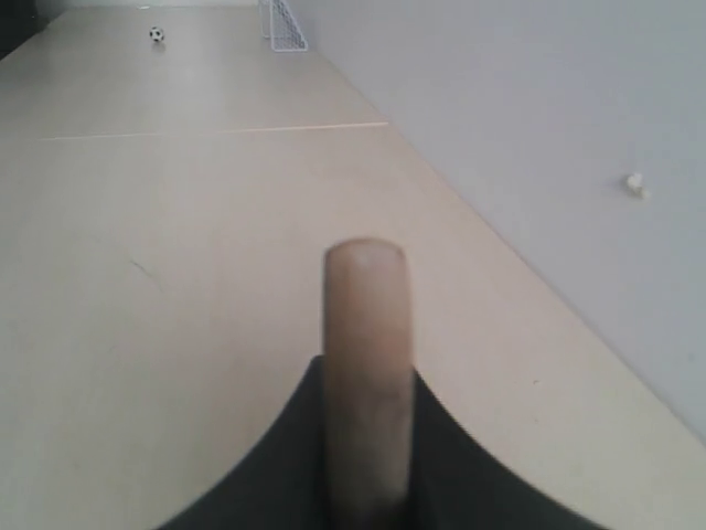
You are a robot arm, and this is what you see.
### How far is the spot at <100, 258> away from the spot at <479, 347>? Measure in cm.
34.7 centimetres

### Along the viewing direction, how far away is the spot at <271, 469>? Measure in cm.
7.7 centimetres

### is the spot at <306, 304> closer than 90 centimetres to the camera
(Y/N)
Y

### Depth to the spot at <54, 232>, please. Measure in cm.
54.5 centimetres

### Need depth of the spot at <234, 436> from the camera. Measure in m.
0.338 metres

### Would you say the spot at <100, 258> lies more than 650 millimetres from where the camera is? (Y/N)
N

